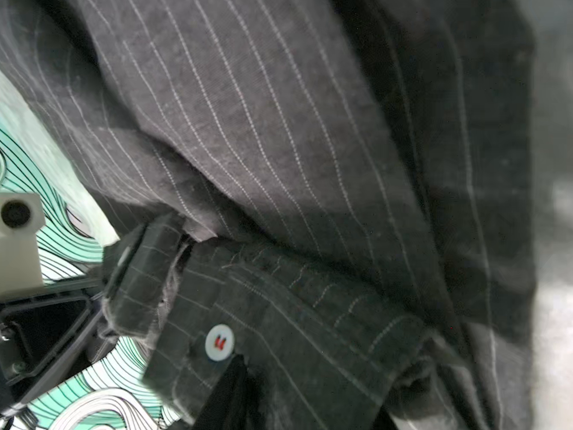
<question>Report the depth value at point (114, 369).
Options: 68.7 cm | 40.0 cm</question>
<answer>68.7 cm</answer>
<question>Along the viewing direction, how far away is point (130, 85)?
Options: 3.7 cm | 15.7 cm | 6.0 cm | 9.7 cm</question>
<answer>9.7 cm</answer>
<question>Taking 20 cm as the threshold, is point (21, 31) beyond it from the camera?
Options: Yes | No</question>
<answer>No</answer>
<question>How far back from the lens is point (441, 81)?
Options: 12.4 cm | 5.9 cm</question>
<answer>5.9 cm</answer>
